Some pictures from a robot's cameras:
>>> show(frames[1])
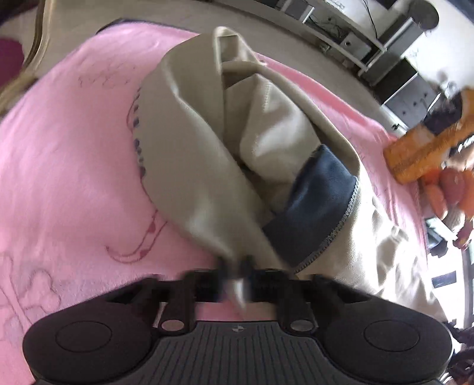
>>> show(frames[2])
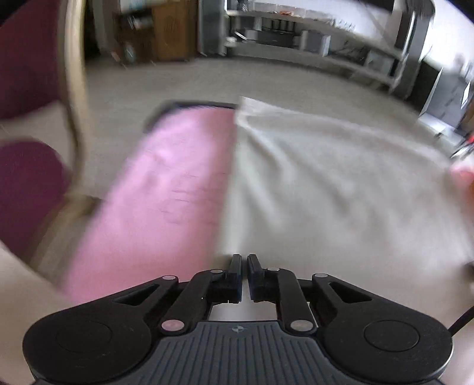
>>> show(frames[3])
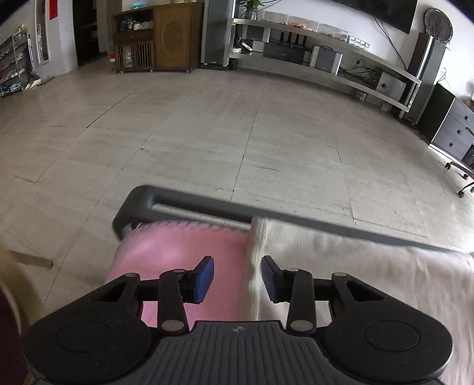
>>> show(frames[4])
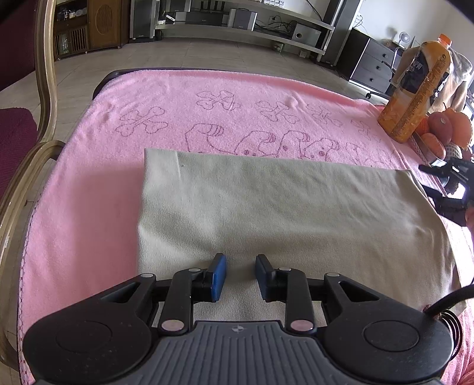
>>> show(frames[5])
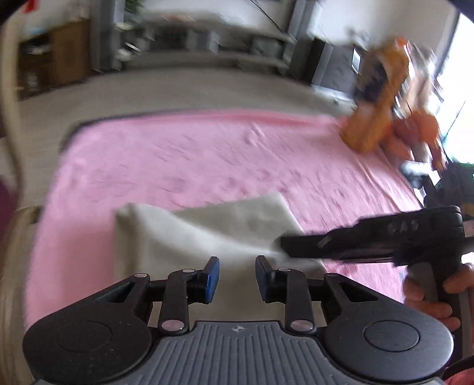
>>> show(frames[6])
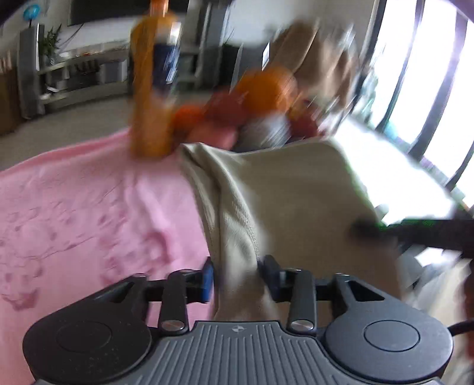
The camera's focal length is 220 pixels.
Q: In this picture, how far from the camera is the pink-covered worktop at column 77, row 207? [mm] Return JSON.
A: {"answer_mm": 246}
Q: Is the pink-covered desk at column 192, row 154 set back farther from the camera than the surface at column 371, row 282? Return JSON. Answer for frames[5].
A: {"answer": true}
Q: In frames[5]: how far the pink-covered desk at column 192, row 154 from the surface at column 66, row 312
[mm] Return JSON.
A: {"answer_mm": 288}
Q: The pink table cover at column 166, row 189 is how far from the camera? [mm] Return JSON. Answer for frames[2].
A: {"answer_mm": 203}
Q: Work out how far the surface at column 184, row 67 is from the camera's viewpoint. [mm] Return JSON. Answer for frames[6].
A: {"answer_mm": 1766}
